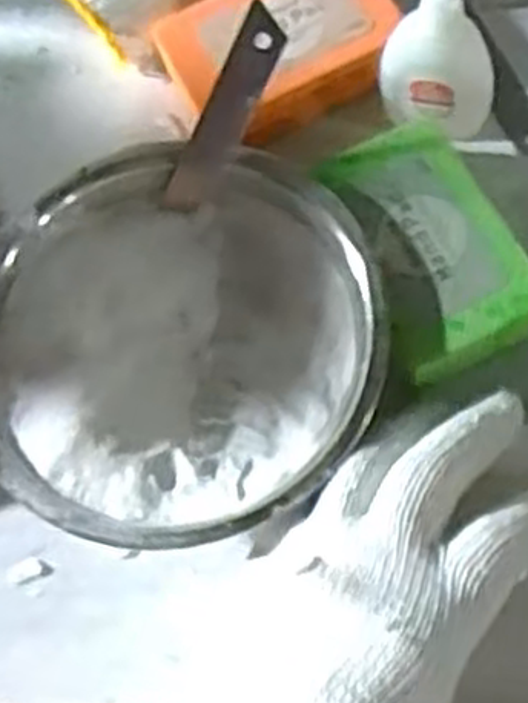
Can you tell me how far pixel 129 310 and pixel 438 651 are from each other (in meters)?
0.164

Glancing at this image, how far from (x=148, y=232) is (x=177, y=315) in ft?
0.116

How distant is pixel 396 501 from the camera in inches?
14.00

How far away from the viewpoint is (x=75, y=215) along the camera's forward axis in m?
0.417

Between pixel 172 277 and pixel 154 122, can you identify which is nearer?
pixel 172 277

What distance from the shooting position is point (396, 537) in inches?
13.66

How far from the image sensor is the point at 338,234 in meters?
0.397

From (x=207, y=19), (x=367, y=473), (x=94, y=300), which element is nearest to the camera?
(x=367, y=473)

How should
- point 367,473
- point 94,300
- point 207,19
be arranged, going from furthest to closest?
point 207,19 → point 94,300 → point 367,473

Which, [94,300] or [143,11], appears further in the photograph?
[143,11]

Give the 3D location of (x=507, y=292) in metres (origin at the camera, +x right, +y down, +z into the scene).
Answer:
(0.089, -0.022, 0.390)

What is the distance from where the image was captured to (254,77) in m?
0.392

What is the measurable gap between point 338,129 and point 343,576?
20.1 centimetres

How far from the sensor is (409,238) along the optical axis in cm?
40.2

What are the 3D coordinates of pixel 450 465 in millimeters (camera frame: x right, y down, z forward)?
(62, 38, 357)

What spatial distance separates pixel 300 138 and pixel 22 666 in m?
0.231

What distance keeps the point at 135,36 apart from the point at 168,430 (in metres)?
0.174

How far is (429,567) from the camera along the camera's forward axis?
1.118 feet

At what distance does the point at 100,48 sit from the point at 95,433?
188 mm

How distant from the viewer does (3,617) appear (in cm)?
40.9

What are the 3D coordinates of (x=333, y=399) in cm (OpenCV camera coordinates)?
(2.5, 1.7, 38.7)

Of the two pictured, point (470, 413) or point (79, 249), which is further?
point (79, 249)

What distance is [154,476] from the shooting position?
15.05 inches
